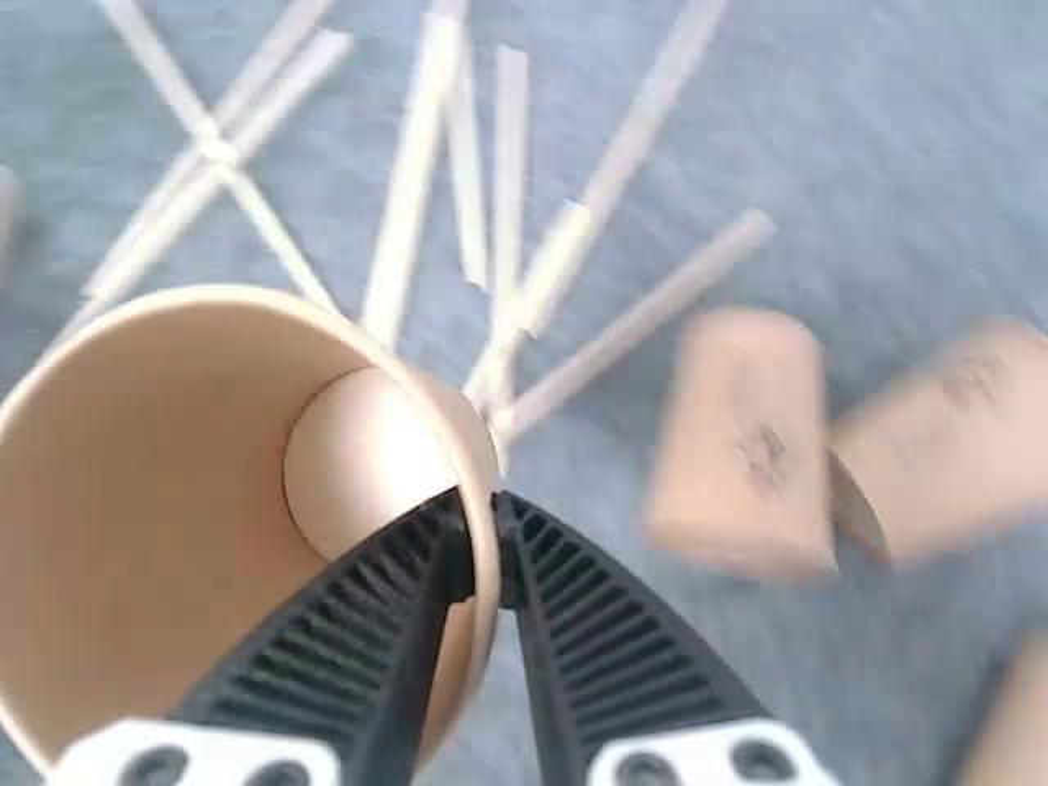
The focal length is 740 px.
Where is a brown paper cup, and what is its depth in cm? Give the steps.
Pixel: (737, 500)
Edge pixels: (660, 442), (824, 442)
Size in the image = 824 − 660 = 164 px
Actual size ≈ 6.4 cm
Distance = focal length × actual size / size in the image = 740 × 6.4 / 164 = 28.9 cm
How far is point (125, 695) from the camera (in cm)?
13.4
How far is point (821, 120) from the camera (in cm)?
37.9
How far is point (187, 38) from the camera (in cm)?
36.6
